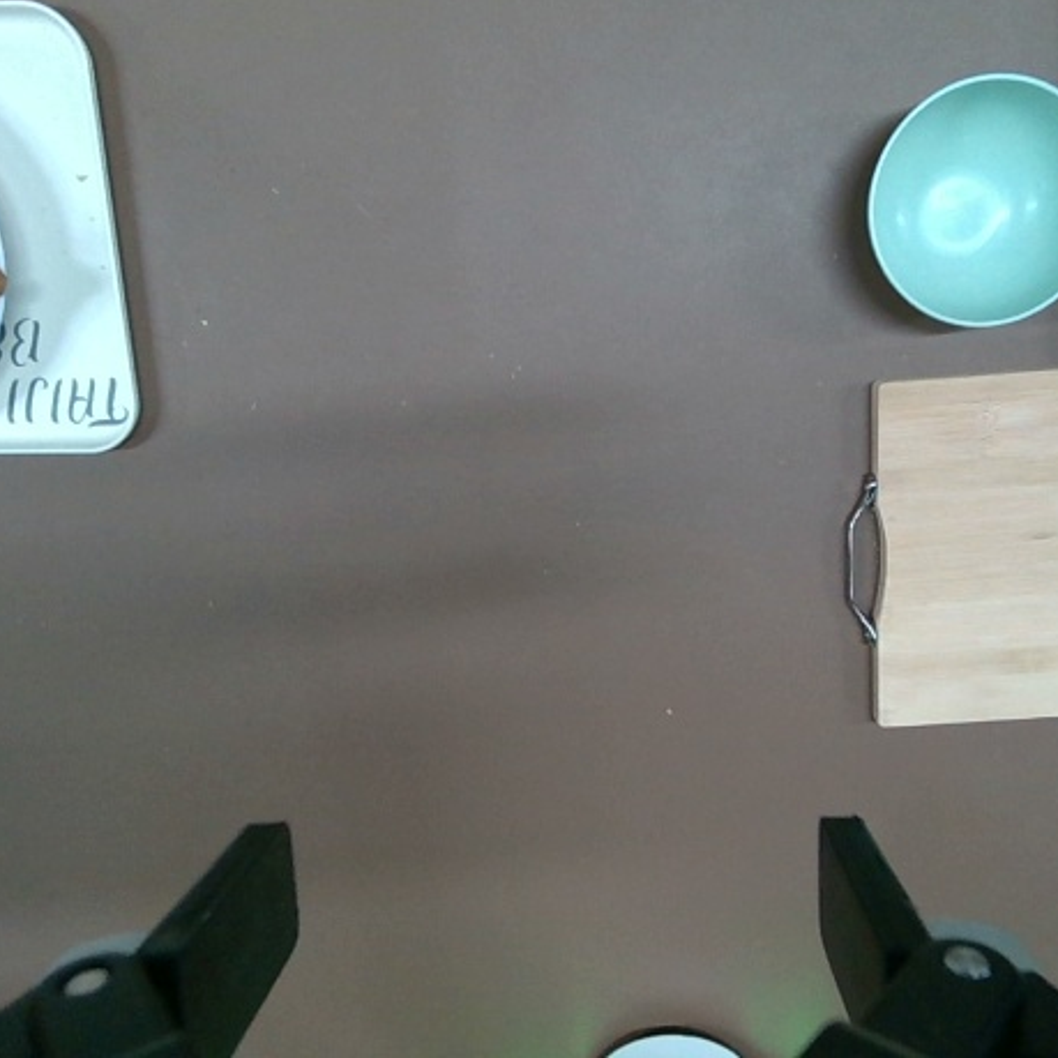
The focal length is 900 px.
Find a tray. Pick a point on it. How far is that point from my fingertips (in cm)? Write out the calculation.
Where the fingertips would meet: pixel (559, 833), depth ≈ 16.4 cm
Tray: pixel (1, 72), depth ≈ 52.9 cm
Forward = object depth − fingertip depth = 52.9 − 16.4 = 36.5 cm
Right of the fingertips ≈ -35.9 cm
Down from the fingertips ≈ -32.1 cm
Total distance = √(forward² + right² + down²) = √(36.5² + (-35.9)² + (-32.1)²) = 60.4 cm
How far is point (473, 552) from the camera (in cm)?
59.4
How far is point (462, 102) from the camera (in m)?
0.528
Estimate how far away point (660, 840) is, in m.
0.644
